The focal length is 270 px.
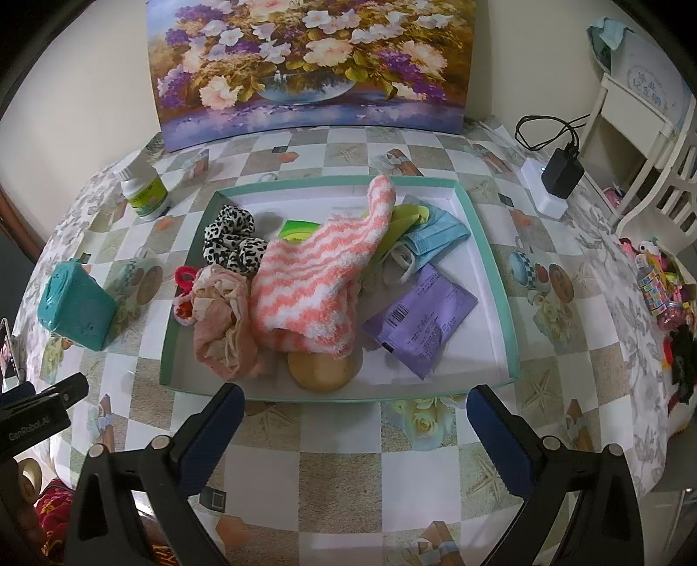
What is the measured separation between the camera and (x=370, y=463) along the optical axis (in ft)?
0.596

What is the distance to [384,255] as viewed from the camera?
240 millimetres

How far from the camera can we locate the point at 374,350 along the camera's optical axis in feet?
0.725

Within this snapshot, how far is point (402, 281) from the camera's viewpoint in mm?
231

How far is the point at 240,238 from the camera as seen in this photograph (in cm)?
24.9

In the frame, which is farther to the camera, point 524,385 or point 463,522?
point 524,385

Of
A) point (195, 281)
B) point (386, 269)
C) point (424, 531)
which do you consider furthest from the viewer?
point (386, 269)

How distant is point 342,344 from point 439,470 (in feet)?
0.429

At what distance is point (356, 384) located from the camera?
0.209 metres

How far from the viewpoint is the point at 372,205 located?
0.704 feet

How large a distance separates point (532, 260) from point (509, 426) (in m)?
0.276

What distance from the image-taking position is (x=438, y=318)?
0.218 meters

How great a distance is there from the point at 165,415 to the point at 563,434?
0.388m

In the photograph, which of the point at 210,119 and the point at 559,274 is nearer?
the point at 559,274

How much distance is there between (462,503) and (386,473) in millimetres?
73

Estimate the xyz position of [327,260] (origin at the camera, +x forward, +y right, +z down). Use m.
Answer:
(0.196, -0.019, -0.034)

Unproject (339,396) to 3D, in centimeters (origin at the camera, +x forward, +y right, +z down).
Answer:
(20.5, -1.1, 7.1)

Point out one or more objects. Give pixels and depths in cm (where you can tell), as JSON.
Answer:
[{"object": "leopard-print scrunchie", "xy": [231, 240], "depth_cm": 24.0}, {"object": "crumpled peach cloth", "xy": [222, 322], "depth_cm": 17.0}, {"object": "purple sachet", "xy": [423, 318], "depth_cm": 21.3}, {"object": "blue face mask", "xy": [436, 235], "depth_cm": 24.2}, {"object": "flower painting", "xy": [314, 65]}, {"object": "table", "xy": [340, 470], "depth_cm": 17.8}]
